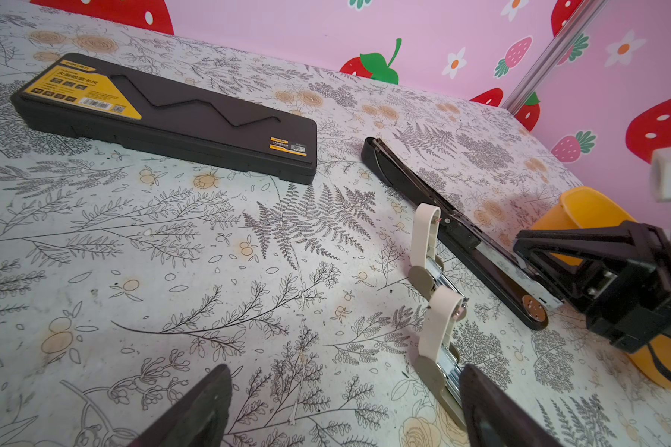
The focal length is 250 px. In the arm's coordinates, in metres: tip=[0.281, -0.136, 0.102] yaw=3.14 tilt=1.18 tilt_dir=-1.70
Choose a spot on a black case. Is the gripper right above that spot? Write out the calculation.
Black case: pixel (197, 124)
Where the gripper would land: (303, 413)
Offset right in the image ≈ -0.132 m
Offset up in the image ≈ 0.215 m
Image right, in the arm's axes = (cos(yaw), sin(yaw)) = (cos(3.14), sin(3.14)) = (-1.000, 0.002)
Image up, in the arm's axes = (-sin(yaw), cos(yaw)) = (-0.002, -1.000)
Move = offset right × image right + offset up × image up = -0.132 × (-1.000, 0.002) + 0.215 × (-0.002, -1.000) = (0.132, -0.215) m
New position = tip + move = (0.281, -0.136) + (0.132, -0.215) = (0.413, -0.351) m
Length of the move = √(0.132² + (-0.215)²) = 0.252 m
Lined up (within 0.02 m)? 0.252 ≥ 0.02, so no
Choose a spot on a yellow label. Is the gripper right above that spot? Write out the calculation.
Yellow label: pixel (68, 62)
Where the gripper would land: (303, 413)
Offset right in the image ≈ -0.253 m
Offset up in the image ≈ 0.249 m
Image right, in the arm's axes = (cos(yaw), sin(yaw)) = (cos(3.14), sin(3.14)) = (-1.000, 0.002)
Image up, in the arm's axes = (-sin(yaw), cos(yaw)) = (-0.002, -1.000)
Move = offset right × image right + offset up × image up = -0.253 × (-1.000, 0.002) + 0.249 × (-0.002, -1.000) = (0.253, -0.250) m
New position = tip + move = (0.281, -0.136) + (0.253, -0.250) = (0.534, -0.386) m
Length of the move = √(0.253² + (-0.250)²) = 0.356 m
Lined up (within 0.02 m)? 0.356 ≥ 0.02, so no
